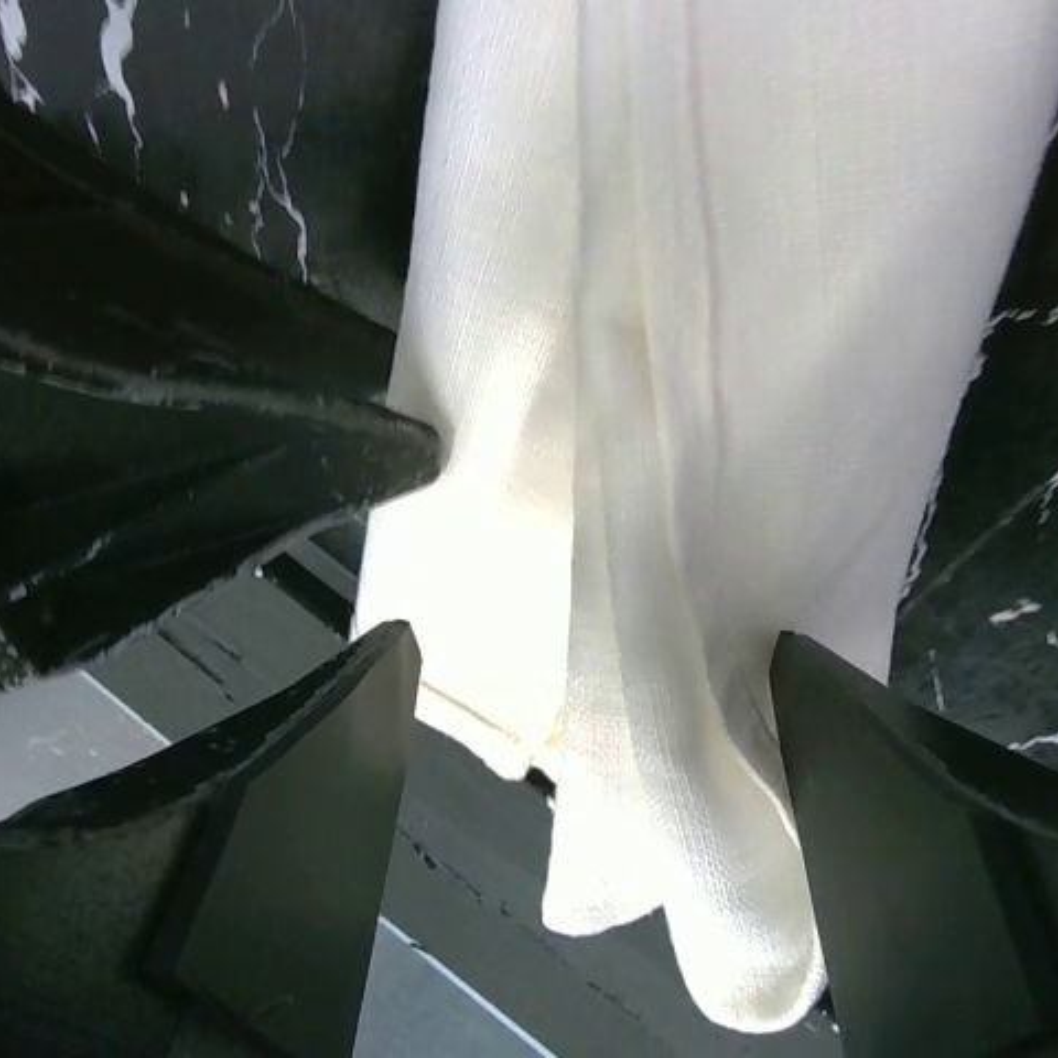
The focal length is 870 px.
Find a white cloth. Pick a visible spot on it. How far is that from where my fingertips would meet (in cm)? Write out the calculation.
Where the fingertips would meet: at (585, 651), depth ≈ 14.9 cm
White cloth: at (715, 225), depth ≈ 12.3 cm
Forward = object depth − fingertip depth = 12.3 − 14.9 = -2.6 cm
Right of the fingertips ≈ 1.9 cm
Down from the fingertips ≈ -6.4 cm
Distance = √(forward² + right² + down²) = √((-2.6)² + 1.9² + (-6.4)²) = 7.2 cm
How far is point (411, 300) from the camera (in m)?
0.162
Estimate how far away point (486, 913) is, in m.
0.290
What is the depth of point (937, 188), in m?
0.119
